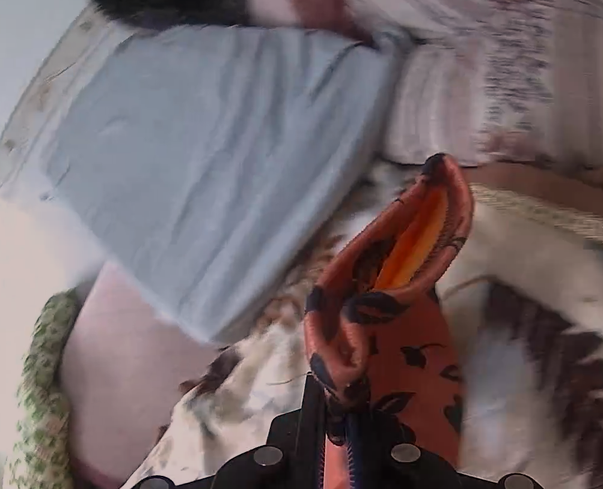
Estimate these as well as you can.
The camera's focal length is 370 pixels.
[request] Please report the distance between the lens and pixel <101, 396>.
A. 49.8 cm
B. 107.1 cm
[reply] A
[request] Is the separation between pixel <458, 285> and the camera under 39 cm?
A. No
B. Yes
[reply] B
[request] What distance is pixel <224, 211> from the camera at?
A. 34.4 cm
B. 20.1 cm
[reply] A
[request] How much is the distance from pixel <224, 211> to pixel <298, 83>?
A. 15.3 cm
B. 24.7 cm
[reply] A
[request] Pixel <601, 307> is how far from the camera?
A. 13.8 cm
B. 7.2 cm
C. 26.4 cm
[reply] A
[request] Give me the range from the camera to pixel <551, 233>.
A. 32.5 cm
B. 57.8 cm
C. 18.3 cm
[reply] C
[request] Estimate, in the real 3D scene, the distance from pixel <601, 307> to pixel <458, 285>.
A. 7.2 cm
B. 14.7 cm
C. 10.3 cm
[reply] C
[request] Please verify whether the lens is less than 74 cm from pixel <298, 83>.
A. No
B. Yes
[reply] B
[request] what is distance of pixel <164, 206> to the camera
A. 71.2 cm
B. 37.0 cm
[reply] B
